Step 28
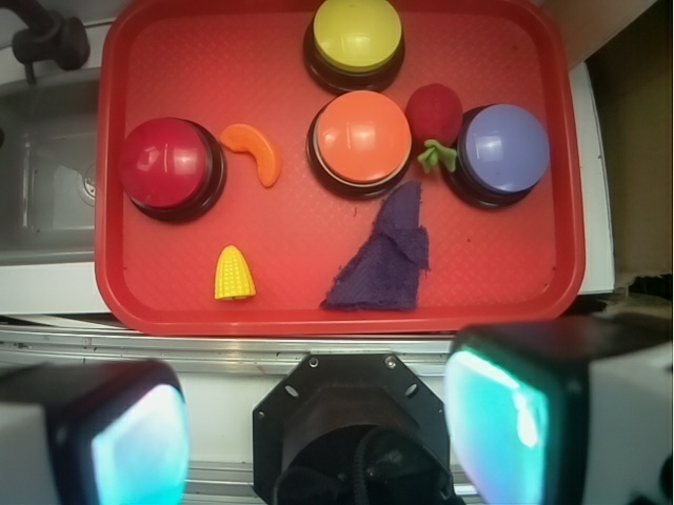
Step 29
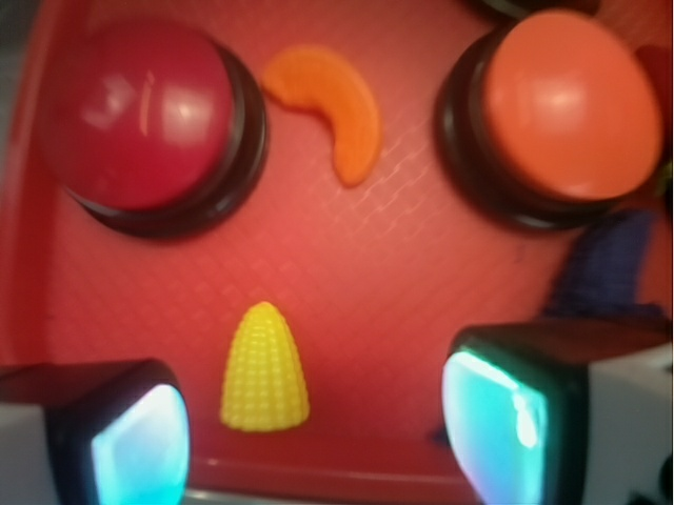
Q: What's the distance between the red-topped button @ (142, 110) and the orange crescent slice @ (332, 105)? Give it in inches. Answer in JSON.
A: {"estimate_in": 2.7}
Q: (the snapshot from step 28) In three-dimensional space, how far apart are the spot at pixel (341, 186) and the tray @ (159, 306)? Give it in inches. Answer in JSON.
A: {"estimate_in": 7.1}
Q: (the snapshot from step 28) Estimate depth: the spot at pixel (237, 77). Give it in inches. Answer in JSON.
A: {"estimate_in": 11.6}
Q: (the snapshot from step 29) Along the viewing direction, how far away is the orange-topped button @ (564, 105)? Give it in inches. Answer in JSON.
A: {"estimate_in": 4.4}
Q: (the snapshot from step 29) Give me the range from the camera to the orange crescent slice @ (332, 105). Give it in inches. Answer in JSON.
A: {"estimate_in": 5.3}
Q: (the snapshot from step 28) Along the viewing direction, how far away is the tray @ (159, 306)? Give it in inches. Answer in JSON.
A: {"estimate_in": 11.3}
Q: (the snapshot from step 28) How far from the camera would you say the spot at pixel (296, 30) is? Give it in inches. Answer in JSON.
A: {"estimate_in": 11.7}
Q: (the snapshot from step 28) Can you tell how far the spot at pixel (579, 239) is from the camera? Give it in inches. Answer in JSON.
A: {"estimate_in": 11.3}
